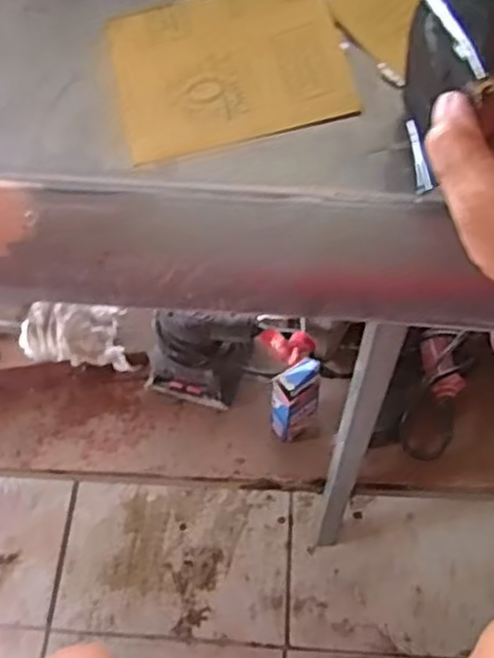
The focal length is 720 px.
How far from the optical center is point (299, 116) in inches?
17.22

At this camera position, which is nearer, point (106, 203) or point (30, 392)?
point (106, 203)

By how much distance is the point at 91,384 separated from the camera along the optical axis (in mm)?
899

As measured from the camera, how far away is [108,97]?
449 millimetres

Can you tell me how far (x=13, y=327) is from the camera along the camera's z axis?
94.6cm

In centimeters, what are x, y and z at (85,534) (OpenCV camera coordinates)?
(-21.6, 27.5, 94.4)

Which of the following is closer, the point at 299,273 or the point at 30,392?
the point at 299,273

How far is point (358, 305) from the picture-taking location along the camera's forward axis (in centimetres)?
40.8

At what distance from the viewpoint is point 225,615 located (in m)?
0.89

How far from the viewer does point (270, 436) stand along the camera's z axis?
0.85 m

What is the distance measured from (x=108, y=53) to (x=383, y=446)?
1.794 feet

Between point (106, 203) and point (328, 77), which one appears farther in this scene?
point (328, 77)

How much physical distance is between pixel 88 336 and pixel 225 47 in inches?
19.80

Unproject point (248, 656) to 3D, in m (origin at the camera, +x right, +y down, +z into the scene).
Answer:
(0.001, 0.402, 0.864)

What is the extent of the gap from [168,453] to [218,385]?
3.99 inches

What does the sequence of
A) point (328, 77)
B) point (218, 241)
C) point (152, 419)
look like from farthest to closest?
point (152, 419)
point (328, 77)
point (218, 241)

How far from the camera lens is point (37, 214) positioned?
1.322 feet

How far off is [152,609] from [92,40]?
0.69m

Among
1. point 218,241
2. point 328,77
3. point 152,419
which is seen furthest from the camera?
point 152,419

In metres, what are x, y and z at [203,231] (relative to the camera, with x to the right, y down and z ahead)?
(-0.024, -0.053, 0.394)

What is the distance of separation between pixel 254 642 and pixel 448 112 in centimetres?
72.6

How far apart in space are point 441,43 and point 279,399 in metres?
0.48

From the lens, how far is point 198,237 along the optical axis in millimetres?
395
